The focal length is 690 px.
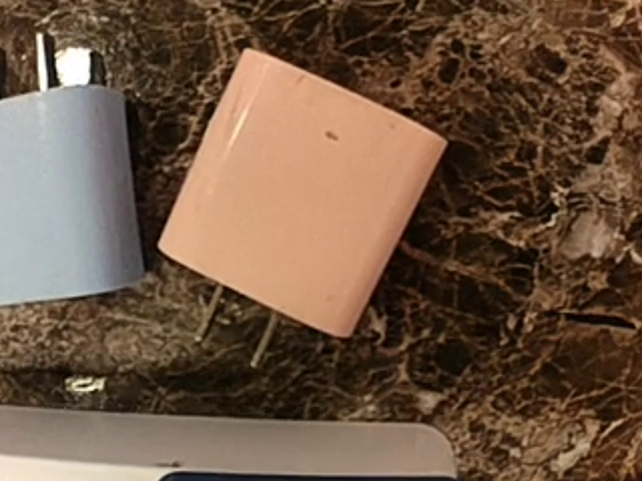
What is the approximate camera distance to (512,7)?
14.3 cm

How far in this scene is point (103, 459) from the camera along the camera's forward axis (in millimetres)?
130

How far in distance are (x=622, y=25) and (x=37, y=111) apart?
0.126 meters

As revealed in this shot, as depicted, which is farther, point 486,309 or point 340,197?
point 486,309

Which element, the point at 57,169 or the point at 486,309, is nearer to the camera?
the point at 57,169

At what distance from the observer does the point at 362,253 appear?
124mm

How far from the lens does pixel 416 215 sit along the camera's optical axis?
5.84 inches

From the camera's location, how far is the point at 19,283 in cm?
12.9

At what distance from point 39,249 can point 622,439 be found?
5.38 inches

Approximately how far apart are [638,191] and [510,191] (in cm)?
3.0

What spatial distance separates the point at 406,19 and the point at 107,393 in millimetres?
111

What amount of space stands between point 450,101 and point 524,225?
0.031 m

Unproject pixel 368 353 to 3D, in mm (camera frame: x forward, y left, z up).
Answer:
(152, -11, -25)

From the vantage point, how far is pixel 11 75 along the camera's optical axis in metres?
0.154

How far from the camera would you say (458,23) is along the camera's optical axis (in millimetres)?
144

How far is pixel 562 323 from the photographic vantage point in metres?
0.147

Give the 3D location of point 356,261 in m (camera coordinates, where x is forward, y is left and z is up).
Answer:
(0.125, -0.006, -0.004)

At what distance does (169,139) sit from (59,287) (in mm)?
43

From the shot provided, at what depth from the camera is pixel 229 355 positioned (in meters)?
0.154

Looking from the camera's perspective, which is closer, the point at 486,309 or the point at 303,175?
the point at 303,175

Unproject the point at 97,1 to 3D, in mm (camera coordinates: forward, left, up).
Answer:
(151, 52, 58)
